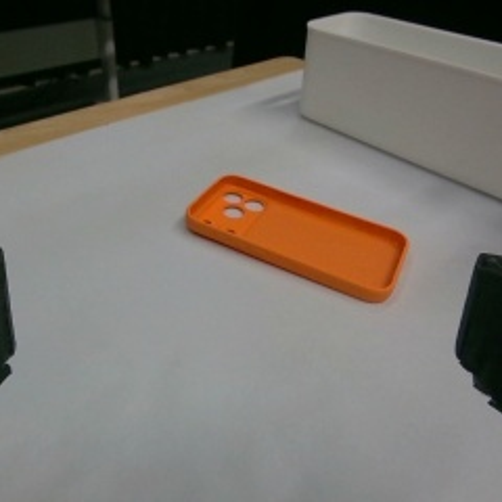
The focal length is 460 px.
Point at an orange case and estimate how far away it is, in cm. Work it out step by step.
Pixel: (316, 241)
Edges: (195, 200), (399, 271)
Size in the image = √((399 − 195)² + (271 − 200)²) = 216 px
Real size ≈ 15.6 cm
Distance from the camera = focal length × real size ÷ size in the image = 460 × 15.6 ÷ 216 = 33.2 cm
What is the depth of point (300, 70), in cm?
63.2
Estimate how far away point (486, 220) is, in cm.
36.0
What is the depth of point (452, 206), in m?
0.375
